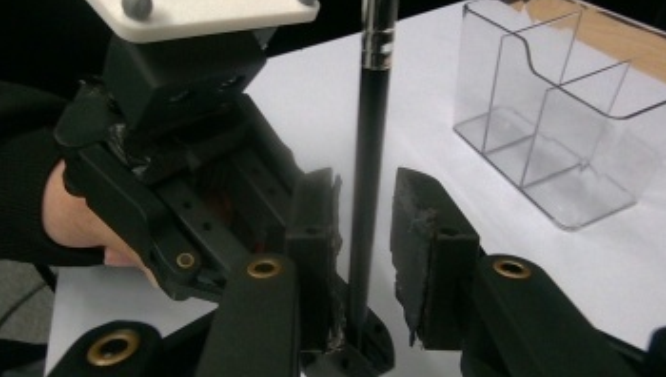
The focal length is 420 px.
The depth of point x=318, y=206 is 8.4 cm.
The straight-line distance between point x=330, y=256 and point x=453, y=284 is 2.4 cm.
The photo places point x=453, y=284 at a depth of 8.0 cm.
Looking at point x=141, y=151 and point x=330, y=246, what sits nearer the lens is point x=330, y=246.
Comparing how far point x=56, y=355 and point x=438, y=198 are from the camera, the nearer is point x=438, y=198.
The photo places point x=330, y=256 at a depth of 7.8 cm.
